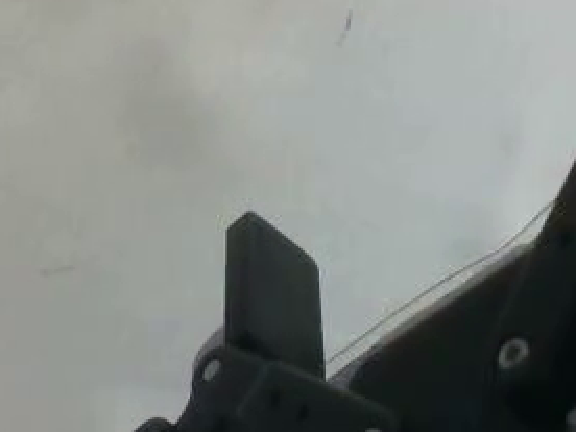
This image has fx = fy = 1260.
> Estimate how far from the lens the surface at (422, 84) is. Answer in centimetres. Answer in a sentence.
The surface at (422, 84) appears at a camera distance of 47.1 cm.
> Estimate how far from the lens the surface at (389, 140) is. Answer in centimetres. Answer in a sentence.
The surface at (389, 140) appears at a camera distance of 49.5 cm.
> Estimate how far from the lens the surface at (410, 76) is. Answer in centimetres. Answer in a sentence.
The surface at (410, 76) appears at a camera distance of 46.2 cm.
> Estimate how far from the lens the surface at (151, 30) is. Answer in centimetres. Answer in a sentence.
The surface at (151, 30) appears at a camera distance of 36.4 cm.
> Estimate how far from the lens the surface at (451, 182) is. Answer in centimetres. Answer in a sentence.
The surface at (451, 182) appears at a camera distance of 55.5 cm.
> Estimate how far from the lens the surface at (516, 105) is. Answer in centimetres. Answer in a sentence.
The surface at (516, 105) appears at a camera distance of 52.7 cm.
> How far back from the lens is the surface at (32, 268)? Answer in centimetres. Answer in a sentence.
By my estimate, the surface at (32, 268) is 43.6 cm from the camera.
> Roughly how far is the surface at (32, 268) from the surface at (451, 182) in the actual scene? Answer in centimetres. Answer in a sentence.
A string stretched from the surface at (32, 268) to the surface at (451, 182) would measure 20.2 cm.
